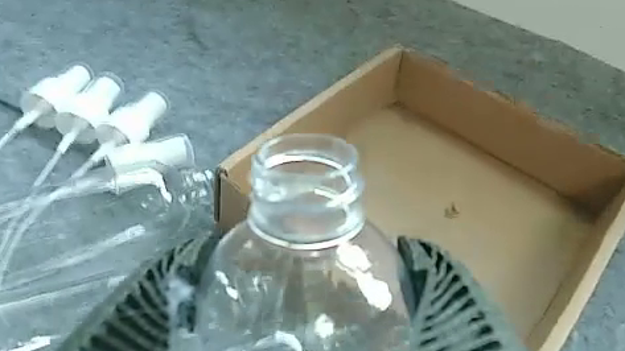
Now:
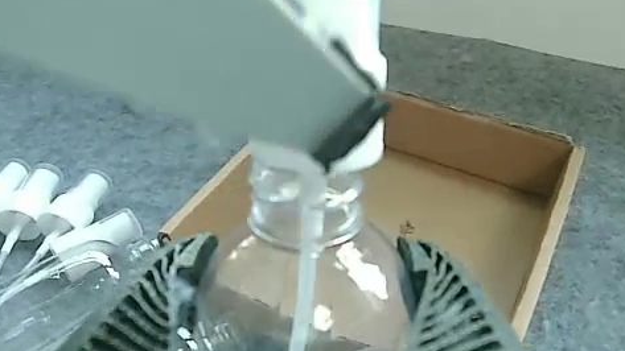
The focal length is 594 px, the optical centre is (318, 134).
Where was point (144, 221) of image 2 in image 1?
[198, 149]
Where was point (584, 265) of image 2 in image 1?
[621, 287]
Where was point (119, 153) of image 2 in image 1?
[180, 78]
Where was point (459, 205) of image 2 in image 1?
[506, 201]
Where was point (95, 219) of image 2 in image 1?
[151, 138]
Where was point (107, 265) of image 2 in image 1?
[159, 184]
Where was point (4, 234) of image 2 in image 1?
[61, 133]
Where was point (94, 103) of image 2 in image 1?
[161, 24]
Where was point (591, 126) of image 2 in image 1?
out of view
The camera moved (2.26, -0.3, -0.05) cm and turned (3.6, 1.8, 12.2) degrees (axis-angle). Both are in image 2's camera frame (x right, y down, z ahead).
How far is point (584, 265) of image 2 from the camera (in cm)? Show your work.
Match in image 1: (621, 287)
Lens distortion: small
Corrected for the turn = (621, 287) rotated by (-3.6, -1.8, -12.2) degrees = (631, 258)
Shift in x = 631 - 584 = 47 px
Pixels from centre = 631 - 318 = 313 px
Depth = (focal length * move right - pixels from centre * move ahead) / shift = (594 * 2.26 - 313 * (-0.05)) / 47 = (1342.44 - (-15.65)) / 47 = 1358.09 / 47 = 28.9 cm
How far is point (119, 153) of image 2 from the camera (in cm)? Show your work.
Match in image 1: (180, 78)
Lens distortion: small
Corrected for the turn = (180, 78) rotated by (-3.6, -1.8, -12.2) degrees = (156, 147)
Shift in x = 156 - 119 = 37 px
Pixels from centre = 156 - 318 = -162 px
Depth = (focal length * move right - pixels from centre * move ahead) / shift = (594 * 2.26 - (-162) * (-0.05)) / 37 = (1342.44 - 8.1) / 37 = 1334.34 / 37 = 36.1 cm
